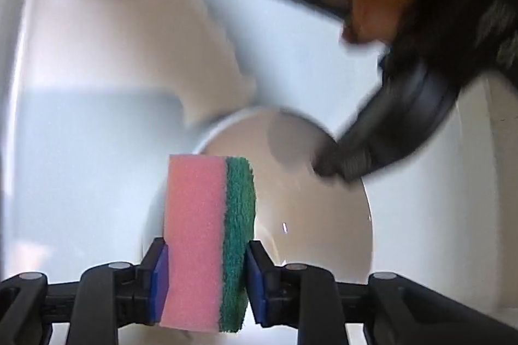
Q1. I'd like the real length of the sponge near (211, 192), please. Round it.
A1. I'd guess 6 centimetres.

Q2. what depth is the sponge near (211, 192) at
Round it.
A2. It's roughly 13 centimetres from the lens.

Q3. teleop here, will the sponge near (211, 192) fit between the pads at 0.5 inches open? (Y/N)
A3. N

